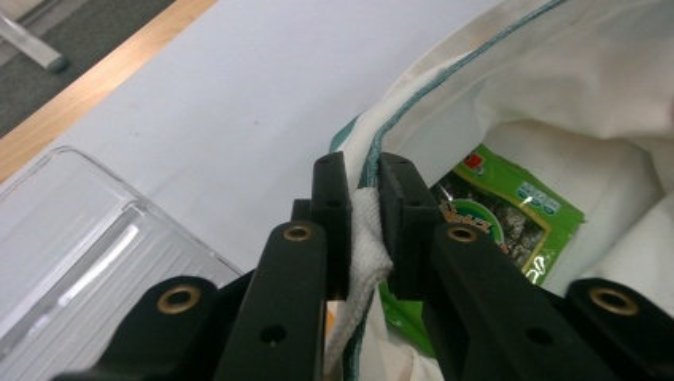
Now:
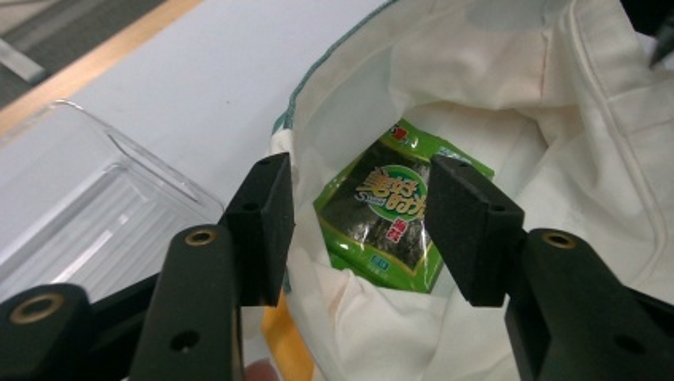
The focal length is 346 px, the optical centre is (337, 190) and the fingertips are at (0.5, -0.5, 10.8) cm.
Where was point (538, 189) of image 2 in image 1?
[640, 241]
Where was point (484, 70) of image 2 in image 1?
[598, 88]
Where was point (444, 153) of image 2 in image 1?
[526, 190]
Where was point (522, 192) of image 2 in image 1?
[619, 244]
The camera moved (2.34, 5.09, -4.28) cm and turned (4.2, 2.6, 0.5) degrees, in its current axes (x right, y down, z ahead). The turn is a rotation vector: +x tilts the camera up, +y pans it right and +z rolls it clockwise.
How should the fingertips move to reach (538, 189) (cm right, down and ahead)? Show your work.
In image 1: (640, 241)
Lens distortion: small
Corrected for the turn = (640, 241) rotated by (-4.2, -2.6, -0.5) degrees = (617, 262)
Parallax in x = 617 - 538 = 79 px
Pixels from centre = 617 - 337 = 280 px
Depth = (focal length × move right - pixels from centre × move ahead) / parallax = (346 × 2.34 - 280 × (-4.28)) / 79 = (809.64 - (-1198.4)) / 79 = 2008.04 / 79 = 25.4 cm
Right of the camera = (x - centre x) × depth / focal length = (538 - 337) × 25.4 / 346 = 14.8 cm
Down from the camera = (y - centre y) × depth / focal length = (189 - 190) × 25.4 / 346 = -0.1 cm
From the fingertips = (right, down, depth) - fingertips = (14.8, -0.1, 25.4) - (0.5, -0.5, 10.8) = (14.3, 0.4, 14.6) cm
Between the fingers? no
